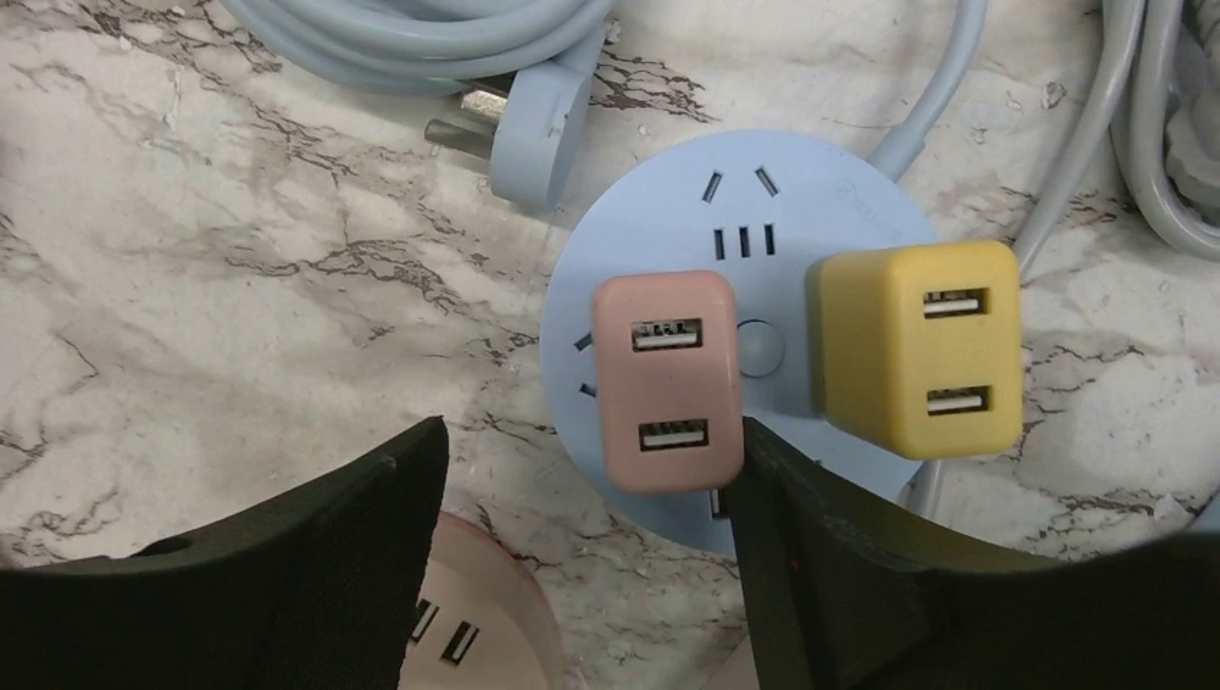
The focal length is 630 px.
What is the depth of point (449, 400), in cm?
18.4
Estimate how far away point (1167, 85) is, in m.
0.162
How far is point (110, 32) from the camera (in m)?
0.172
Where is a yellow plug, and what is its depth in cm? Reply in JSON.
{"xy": [912, 305], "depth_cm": 11.2}
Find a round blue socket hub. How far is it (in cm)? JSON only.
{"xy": [747, 201], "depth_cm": 15.3}
